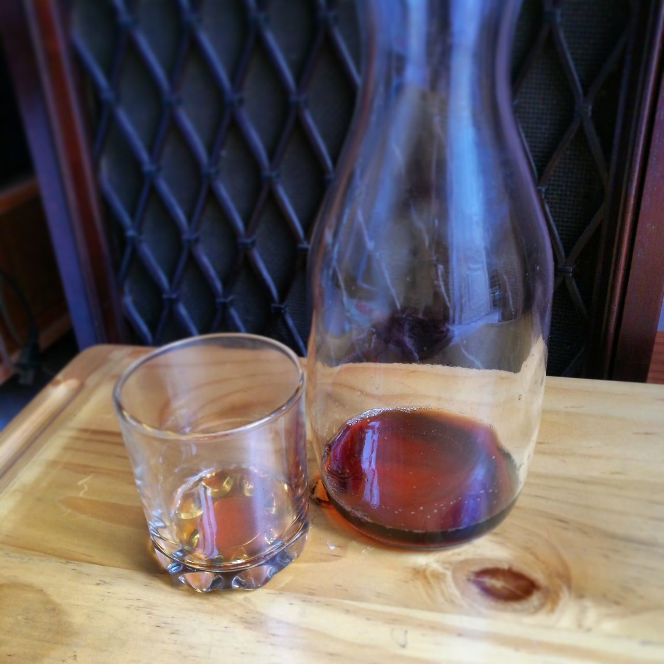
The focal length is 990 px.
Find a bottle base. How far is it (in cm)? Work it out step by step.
Location: (422, 535)
Endpoints: (337, 511), (498, 524)
Apparent size = sqrt((498 - 337)^2 + (524 - 511)^2) = 162 px
Actual size ≈ 6.8 cm
Depth = focal length * actual size / apparent size = 990 * 6.8 / 162 = 41.6 cm
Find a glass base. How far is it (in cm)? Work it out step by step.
Location: (233, 574)
Endpoints: (170, 577), (302, 550)
Apparent size = sqrt((302 - 170)^2 + (577 - 550)^2) = 135 px
Actual size ≈ 5.5 cm
Depth = focal length * actual size / apparent size = 990 * 5.5 / 135 = 40.3 cm
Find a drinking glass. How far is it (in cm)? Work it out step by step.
Location: (219, 457)
Endpoints: (203, 338), (237, 587)
Apparent size = sqrt((237 - 203)^2 + (587 - 338)^2) = 251 px
Actual size ≈ 10.9 cm
Depth = focal length * actual size / apparent size = 990 * 10.9 / 251 = 43.0 cm
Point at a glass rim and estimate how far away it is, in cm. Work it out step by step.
Location: (210, 434)
Endpoints: (113, 403), (304, 374)
Apparent size = sqrt((304 - 113)^2 + (403 - 374)^2) = 193 px
Actual size ≈ 7.9 cm
Depth = focal length * actual size / apparent size = 990 * 7.9 / 193 = 40.5 cm
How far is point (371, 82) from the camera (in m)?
0.395
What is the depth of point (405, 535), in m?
0.411
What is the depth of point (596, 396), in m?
0.513
